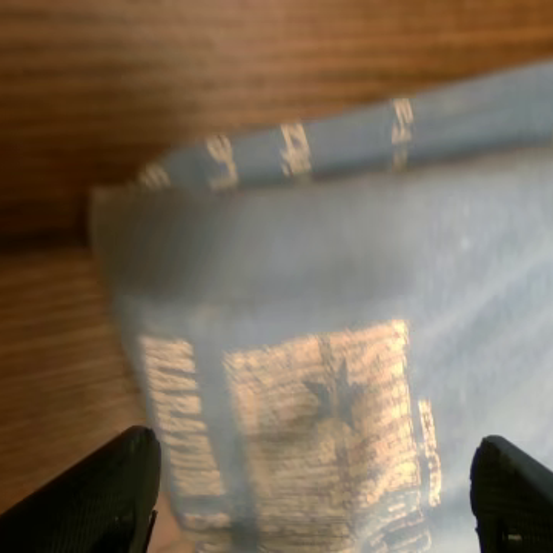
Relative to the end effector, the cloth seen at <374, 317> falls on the right.
